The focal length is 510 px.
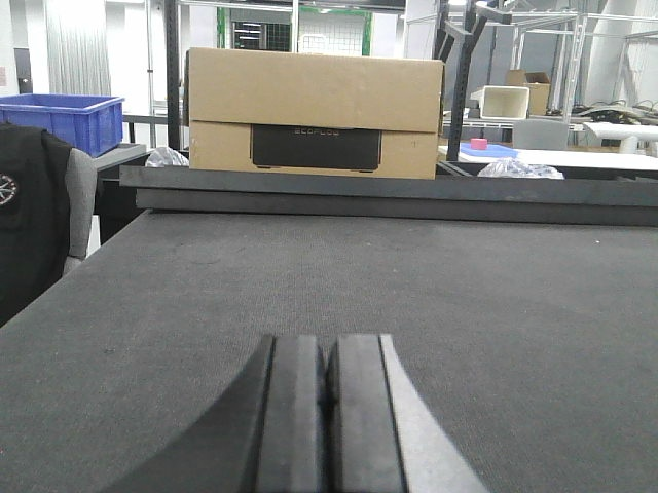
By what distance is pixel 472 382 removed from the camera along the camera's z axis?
1.356ft

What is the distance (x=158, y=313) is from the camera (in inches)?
20.48

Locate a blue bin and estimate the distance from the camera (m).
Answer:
(73, 118), 1.476 m

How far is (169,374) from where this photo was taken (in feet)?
1.350

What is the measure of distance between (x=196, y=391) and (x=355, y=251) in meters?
0.392

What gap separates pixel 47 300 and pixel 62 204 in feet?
1.898

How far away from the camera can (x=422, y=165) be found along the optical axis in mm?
970

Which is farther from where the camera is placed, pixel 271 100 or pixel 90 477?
pixel 271 100

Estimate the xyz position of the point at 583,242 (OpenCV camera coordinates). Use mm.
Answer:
(429, 31, 822)

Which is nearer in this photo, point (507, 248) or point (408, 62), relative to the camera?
point (507, 248)

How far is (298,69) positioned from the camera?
0.919 m

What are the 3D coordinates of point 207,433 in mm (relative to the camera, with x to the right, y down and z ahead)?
(-17, 33, 80)

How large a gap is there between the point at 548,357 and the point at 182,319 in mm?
345

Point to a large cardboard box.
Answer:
[314,114]

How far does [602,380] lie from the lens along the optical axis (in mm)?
420

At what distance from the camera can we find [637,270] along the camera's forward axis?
0.704m

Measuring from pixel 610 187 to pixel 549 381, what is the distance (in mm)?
703

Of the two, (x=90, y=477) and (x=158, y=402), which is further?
(x=158, y=402)

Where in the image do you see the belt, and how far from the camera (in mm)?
[411, 276], 642 mm

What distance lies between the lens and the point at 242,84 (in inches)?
36.17
